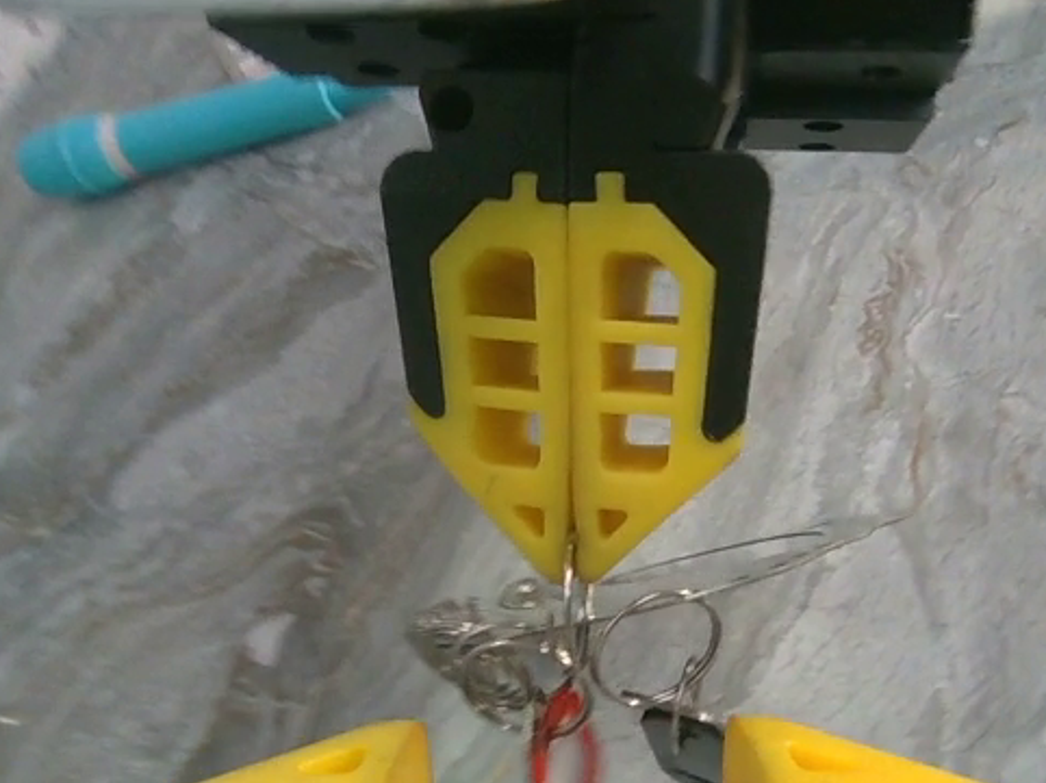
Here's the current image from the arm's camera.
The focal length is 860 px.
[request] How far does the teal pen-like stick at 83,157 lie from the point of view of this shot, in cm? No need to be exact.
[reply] 50 centimeters
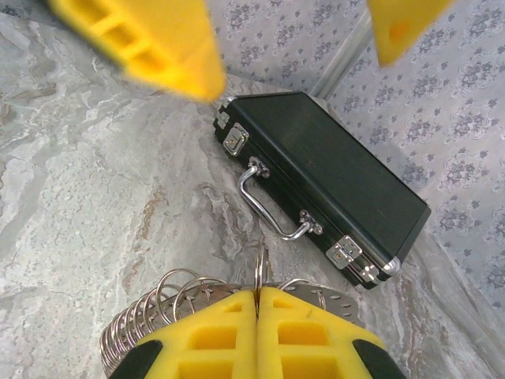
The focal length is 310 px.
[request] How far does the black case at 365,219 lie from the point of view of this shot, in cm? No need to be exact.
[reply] 36 centimeters
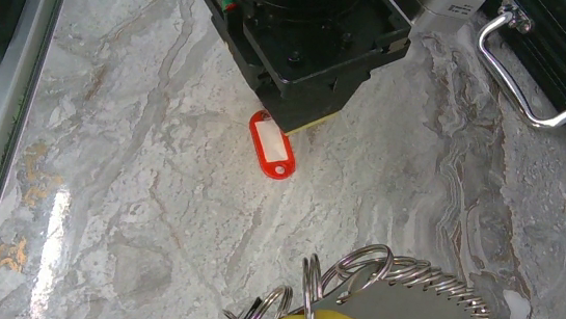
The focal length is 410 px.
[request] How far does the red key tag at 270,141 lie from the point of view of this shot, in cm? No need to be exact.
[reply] 25 centimeters
